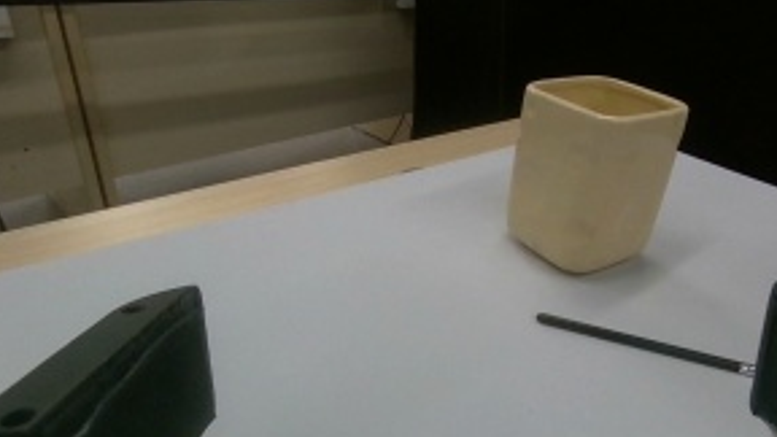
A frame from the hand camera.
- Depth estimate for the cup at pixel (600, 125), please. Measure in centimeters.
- It's about 33.3 centimeters away.
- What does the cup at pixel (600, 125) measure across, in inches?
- Looks like 3.8 inches.
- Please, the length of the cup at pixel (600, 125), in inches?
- It comes to about 5.4 inches.
